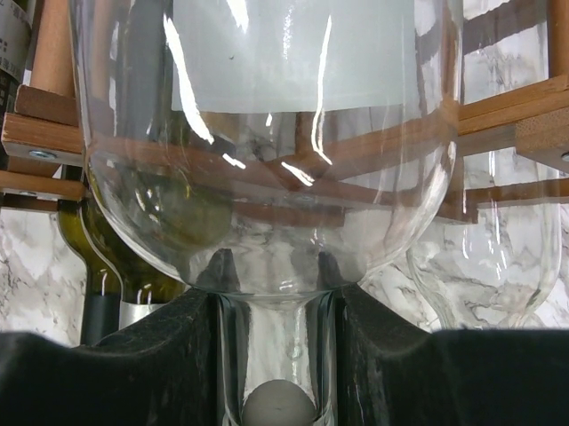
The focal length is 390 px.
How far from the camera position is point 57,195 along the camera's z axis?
212mm

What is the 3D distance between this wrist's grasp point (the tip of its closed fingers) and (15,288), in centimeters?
35.4

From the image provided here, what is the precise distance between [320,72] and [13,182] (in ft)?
0.61

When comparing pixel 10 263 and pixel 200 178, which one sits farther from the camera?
pixel 10 263

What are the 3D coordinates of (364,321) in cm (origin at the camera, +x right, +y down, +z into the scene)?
(1.7, 2.3, 8.3)

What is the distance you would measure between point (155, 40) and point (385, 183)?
63 millimetres

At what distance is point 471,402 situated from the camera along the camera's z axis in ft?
0.10

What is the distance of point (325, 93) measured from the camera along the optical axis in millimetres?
85

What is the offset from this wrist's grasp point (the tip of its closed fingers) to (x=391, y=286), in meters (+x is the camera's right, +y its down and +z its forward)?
(0.087, 0.039, 0.160)

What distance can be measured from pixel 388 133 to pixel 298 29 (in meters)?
0.03

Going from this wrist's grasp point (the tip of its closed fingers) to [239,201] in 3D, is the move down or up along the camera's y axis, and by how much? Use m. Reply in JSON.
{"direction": "up", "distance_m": 0.022}

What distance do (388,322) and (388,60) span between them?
58 mm

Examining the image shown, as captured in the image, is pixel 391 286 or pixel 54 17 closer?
pixel 54 17

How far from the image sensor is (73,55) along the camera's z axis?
4.66 inches

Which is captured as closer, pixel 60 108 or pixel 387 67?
pixel 387 67

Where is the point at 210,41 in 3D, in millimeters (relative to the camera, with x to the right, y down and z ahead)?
(-16, -38, 85)

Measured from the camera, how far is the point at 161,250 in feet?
0.33

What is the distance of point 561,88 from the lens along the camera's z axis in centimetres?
8.8

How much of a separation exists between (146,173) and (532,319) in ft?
1.00

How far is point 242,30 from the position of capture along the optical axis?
8.4 centimetres

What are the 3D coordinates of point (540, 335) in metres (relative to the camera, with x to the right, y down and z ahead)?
(0.023, 0.011, 0.033)

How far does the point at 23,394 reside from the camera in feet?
0.12

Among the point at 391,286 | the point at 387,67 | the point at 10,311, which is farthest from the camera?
the point at 10,311

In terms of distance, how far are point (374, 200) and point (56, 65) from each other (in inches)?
4.26

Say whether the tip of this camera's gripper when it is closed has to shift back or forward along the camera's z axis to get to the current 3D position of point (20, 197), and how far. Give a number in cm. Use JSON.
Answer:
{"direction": "forward", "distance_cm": 13.7}

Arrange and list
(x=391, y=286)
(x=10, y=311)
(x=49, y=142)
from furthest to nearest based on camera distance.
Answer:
1. (x=10, y=311)
2. (x=391, y=286)
3. (x=49, y=142)

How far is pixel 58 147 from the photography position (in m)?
0.12
